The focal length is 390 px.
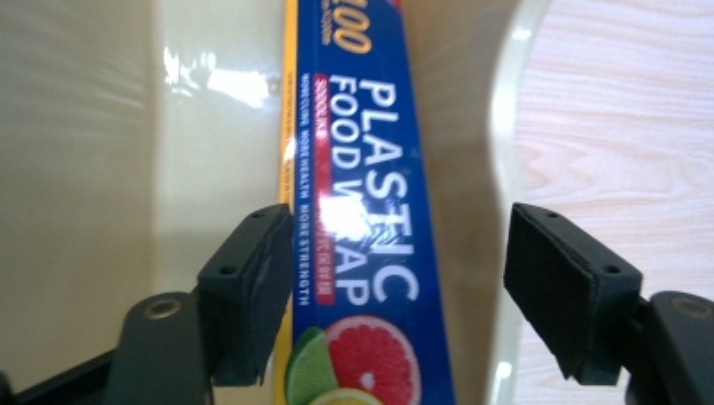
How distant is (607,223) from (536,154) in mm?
88

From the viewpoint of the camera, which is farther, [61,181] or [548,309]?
[61,181]

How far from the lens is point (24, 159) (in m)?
0.13

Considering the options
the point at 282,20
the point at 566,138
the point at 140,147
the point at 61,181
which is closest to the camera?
the point at 61,181

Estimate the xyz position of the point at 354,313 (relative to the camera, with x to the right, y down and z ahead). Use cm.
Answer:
(-0.1, 3.4, 11.9)

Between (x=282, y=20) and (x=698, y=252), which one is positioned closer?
(x=282, y=20)

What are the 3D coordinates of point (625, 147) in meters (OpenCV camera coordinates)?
(0.210, -0.043, 0.298)

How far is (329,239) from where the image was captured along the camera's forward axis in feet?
0.39

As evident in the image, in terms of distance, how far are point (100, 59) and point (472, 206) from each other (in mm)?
175

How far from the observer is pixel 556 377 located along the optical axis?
31.4 centimetres

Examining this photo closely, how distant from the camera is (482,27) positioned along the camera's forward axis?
0.13 metres

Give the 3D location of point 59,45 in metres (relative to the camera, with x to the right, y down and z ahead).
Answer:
(-0.112, -0.059, 0.147)

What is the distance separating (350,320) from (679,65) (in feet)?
1.12

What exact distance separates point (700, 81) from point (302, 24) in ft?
1.08

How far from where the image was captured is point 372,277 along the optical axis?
0.12 meters

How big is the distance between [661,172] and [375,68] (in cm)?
28.4

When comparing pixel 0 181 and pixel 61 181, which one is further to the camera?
pixel 61 181

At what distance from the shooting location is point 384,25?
0.546 ft

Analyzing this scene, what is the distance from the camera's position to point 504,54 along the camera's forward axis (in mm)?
123

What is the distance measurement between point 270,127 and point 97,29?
0.333ft

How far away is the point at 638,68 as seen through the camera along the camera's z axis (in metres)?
0.29

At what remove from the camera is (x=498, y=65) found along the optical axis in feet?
0.41

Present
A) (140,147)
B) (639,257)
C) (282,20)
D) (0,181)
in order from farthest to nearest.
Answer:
1. (639,257)
2. (282,20)
3. (140,147)
4. (0,181)
